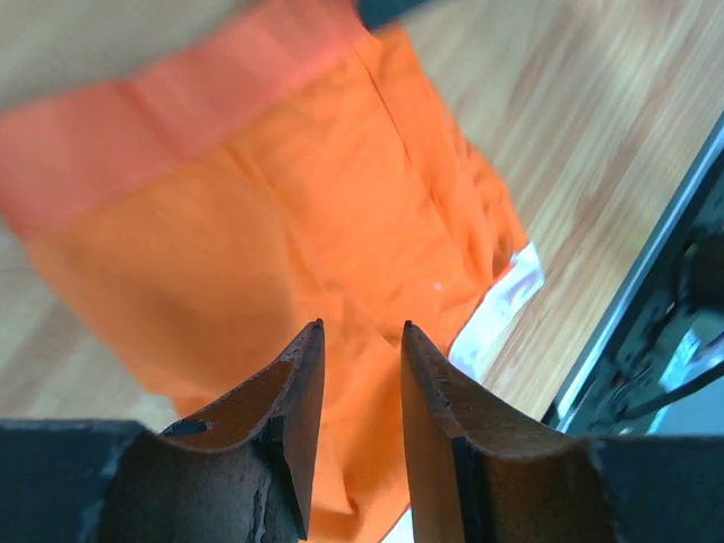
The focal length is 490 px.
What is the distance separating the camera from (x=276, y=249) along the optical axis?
0.178 meters

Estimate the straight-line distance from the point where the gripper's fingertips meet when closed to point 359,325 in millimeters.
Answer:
61

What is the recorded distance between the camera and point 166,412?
0.639 feet

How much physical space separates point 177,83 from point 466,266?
15.2 centimetres

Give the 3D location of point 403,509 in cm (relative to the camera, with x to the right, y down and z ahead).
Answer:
(1.8, 10.4, 21.0)

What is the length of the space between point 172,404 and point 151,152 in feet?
0.290

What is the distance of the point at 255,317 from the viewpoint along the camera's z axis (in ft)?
0.568

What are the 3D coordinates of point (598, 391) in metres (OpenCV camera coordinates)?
(0.171, 0.087, 0.348)

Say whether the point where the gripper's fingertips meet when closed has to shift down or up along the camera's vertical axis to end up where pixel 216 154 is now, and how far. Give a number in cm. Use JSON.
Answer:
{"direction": "up", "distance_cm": 5.9}

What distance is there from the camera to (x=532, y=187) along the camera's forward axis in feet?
0.900

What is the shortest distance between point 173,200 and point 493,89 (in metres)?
0.171

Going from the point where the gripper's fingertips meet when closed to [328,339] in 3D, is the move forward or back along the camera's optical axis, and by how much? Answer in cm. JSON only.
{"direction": "forward", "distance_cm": 5.2}

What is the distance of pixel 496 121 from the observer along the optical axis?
252 millimetres

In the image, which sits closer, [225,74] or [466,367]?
[225,74]

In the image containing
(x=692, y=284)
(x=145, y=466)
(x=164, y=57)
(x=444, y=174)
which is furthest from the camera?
(x=692, y=284)

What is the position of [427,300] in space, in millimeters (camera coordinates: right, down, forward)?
(32, 14, 237)

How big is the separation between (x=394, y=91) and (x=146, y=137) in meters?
0.102

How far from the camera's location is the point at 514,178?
266mm

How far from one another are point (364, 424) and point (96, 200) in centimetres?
13.5

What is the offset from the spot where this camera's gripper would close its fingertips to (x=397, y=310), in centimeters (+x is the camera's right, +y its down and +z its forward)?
(1.6, -0.1, 7.9)

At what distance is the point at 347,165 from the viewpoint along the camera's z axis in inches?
8.24

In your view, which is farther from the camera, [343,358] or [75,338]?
[343,358]

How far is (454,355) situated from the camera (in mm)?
251

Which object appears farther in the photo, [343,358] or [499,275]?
[499,275]

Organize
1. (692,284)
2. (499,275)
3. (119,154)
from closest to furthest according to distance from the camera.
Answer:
(119,154) < (499,275) < (692,284)

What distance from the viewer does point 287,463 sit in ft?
0.230

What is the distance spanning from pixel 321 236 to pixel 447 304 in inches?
3.03
